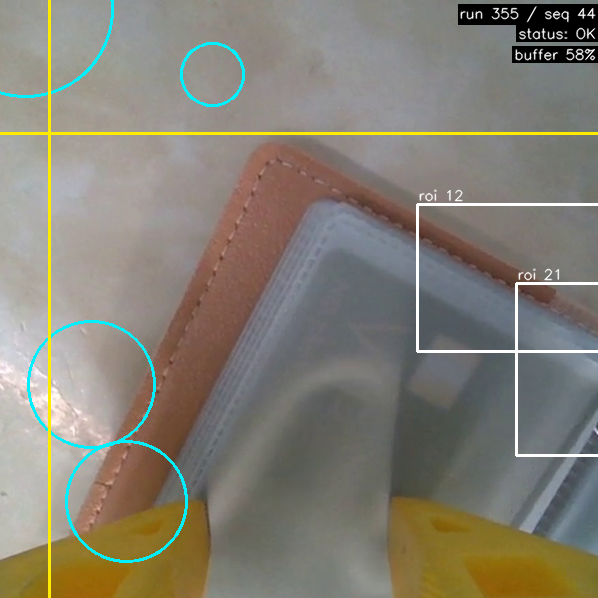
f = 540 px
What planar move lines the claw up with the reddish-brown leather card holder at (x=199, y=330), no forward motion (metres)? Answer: 0.018 m left; 0.029 m up
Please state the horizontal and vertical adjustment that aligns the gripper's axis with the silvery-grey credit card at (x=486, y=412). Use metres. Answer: 0.035 m right; 0.015 m up
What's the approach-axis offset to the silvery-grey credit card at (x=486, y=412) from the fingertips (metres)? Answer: 0.012 m
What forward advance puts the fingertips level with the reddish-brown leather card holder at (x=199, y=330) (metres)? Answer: 0.018 m
